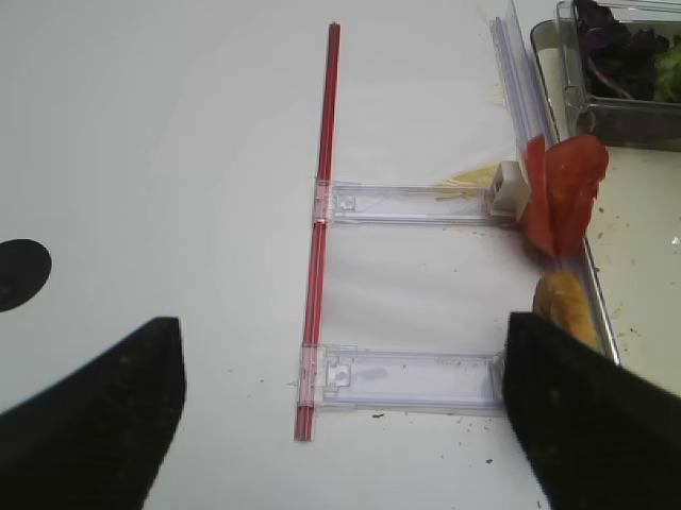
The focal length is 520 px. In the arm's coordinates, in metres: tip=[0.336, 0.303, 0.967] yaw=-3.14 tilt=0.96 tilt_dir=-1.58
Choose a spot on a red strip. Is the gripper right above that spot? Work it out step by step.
Red strip: pixel (315, 275)
Spot straight below the gripper: (333, 482)
Offset right in the picture ≈ -0.013 m
Offset up in the picture ≈ 0.124 m
Picture right, in the arm's axes = (cos(yaw), sin(yaw)) = (cos(-3.14), sin(-3.14)) = (-1.000, -0.002)
Picture up, in the arm's axes = (-sin(yaw), cos(yaw)) = (0.002, -1.000)
Move = offset right × picture right + offset up × picture up = -0.013 × (-1.000, -0.002) + 0.124 × (0.002, -1.000) = (0.013, -0.124) m
New position = tip + move = (0.336, 0.303) + (0.013, -0.124) = (0.349, 0.179) m
Length of the move = √(0.013² + (-0.124)²) = 0.125 m
Lined up (within 0.02 m)? 0.125 ≥ 0.02, so no
